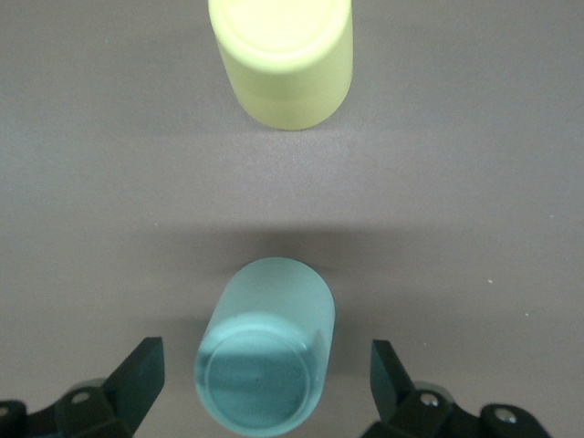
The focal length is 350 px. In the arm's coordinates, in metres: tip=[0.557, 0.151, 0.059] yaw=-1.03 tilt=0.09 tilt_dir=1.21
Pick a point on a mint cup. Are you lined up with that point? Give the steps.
Mint cup: pixel (264, 357)
Where the gripper would land: (271, 348)
Offset right in the image ~ 0.000 m
Offset up in the image ~ 0.004 m
Image right, in the arm's axes = (cos(yaw), sin(yaw)) = (cos(-1.03), sin(-1.03)) = (0.515, -0.857)
Image up, in the arm's axes = (-sin(yaw), cos(yaw)) = (0.857, 0.515)
Move = offset right * image right + offset up * image up = 0.000 * (0.515, -0.857) + 0.004 * (0.857, 0.515) = (0.003, 0.002) m
Target = tip + move = (0.557, 0.151) + (0.003, 0.002) = (0.560, 0.153) m
Distance to move = sqrt(0.003**2 + 0.002**2) = 0.004 m
Lined up (within 0.02 m)? 0.004 < 0.02, so yes
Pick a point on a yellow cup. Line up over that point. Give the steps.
Yellow cup: pixel (282, 56)
Where the gripper would land: (271, 348)
Offset right in the image ~ 0.009 m
Offset up in the image ~ 0.125 m
Image right, in the arm's axes = (cos(yaw), sin(yaw)) = (cos(-1.03), sin(-1.03)) = (0.515, -0.857)
Image up, in the arm's axes = (-sin(yaw), cos(yaw)) = (0.857, 0.515)
Move = offset right * image right + offset up * image up = 0.009 * (0.515, -0.857) + 0.125 * (0.857, 0.515) = (0.112, 0.057) m
Target = tip + move = (0.557, 0.151) + (0.112, 0.057) = (0.669, 0.208) m
Distance to move = sqrt(0.112**2 + 0.057**2) = 0.126 m
Lined up to begin with (within 0.02 m)? 0.126 >= 0.02, so no
